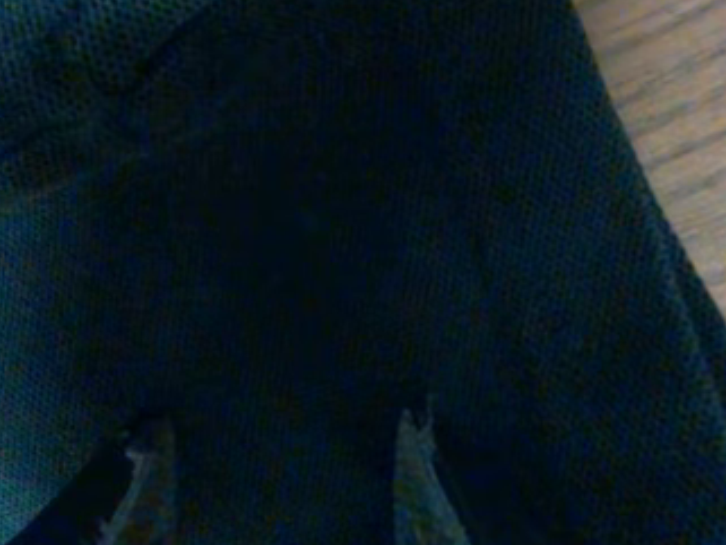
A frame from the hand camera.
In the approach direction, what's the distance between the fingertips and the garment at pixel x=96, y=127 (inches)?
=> 0.7 in from the fingertips.
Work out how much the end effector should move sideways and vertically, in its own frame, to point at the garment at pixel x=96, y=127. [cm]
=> Move 2.5 cm left and 4.0 cm up.
